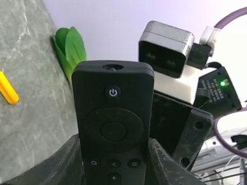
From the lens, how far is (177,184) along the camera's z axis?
0.079 m

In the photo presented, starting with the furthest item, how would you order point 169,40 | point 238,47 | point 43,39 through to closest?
point 238,47 → point 43,39 → point 169,40

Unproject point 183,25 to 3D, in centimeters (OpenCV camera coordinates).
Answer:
(17.8, -19.6, 75.1)

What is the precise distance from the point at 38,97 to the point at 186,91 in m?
0.374

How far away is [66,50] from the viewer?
65.1 centimetres

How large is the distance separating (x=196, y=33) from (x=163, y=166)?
0.716 m

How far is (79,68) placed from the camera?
0.122 meters

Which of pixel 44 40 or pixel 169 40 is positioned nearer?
pixel 169 40

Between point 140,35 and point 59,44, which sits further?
point 140,35

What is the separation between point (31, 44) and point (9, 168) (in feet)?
1.023

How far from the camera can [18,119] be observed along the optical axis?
43.3 centimetres

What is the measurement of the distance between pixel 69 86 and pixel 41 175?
60.8 centimetres

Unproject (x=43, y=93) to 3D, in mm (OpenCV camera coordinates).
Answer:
(-173, 2, 544)

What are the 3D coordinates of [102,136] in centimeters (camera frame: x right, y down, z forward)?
(-1.2, 2.4, 13.6)

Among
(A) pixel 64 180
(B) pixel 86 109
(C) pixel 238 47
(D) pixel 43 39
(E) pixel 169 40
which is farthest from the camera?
(C) pixel 238 47

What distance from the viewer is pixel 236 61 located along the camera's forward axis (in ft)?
2.525

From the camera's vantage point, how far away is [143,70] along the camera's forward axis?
122mm

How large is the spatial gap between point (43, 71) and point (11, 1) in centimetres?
16.8

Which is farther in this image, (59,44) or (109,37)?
(109,37)

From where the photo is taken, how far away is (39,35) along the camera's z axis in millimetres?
636

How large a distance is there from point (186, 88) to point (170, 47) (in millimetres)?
47

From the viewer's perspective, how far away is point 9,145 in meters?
0.387

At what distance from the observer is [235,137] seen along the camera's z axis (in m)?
0.511
